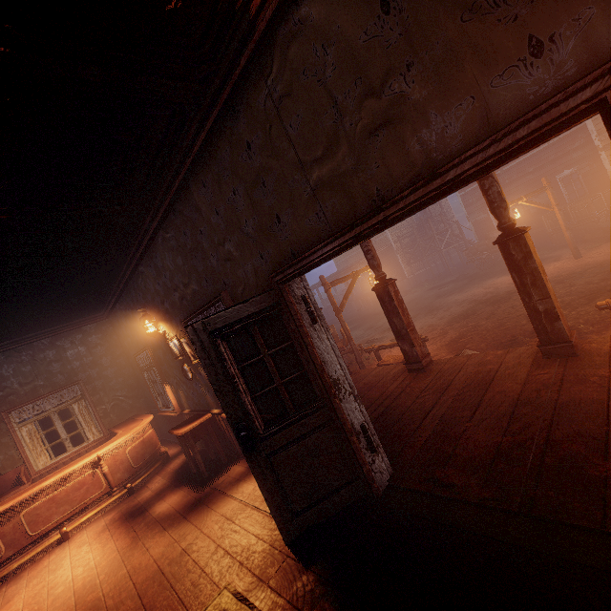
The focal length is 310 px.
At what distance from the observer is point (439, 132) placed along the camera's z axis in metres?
1.65

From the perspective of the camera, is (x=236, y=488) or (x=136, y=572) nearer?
(x=136, y=572)

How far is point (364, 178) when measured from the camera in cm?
203

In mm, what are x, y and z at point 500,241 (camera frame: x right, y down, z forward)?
(2439, -805, 3816)

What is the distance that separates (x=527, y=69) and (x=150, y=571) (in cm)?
509

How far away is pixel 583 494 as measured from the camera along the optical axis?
206 centimetres

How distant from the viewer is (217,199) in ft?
10.6

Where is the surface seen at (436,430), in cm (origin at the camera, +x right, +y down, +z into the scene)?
(149, 141, 346)

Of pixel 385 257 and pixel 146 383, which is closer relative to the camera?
pixel 146 383

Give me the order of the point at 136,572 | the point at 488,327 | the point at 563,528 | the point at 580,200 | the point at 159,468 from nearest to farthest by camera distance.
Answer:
the point at 563,528 < the point at 136,572 < the point at 159,468 < the point at 488,327 < the point at 580,200

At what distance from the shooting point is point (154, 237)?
458 centimetres

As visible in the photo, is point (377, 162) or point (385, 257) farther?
point (385, 257)

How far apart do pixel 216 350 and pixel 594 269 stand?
40.2 ft

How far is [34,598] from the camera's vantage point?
3754 millimetres

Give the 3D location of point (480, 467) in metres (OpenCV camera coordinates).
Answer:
(1.53, 1.41, 2.67)

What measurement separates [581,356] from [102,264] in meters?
7.11

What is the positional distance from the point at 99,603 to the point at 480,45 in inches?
215

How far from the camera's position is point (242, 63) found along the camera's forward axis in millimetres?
2285

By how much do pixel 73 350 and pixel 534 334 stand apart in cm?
1143

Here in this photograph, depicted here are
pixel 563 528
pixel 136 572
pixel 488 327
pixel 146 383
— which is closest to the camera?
pixel 563 528

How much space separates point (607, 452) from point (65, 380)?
9994 millimetres

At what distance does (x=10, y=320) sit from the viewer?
19.5 ft

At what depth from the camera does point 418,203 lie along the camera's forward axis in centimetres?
174
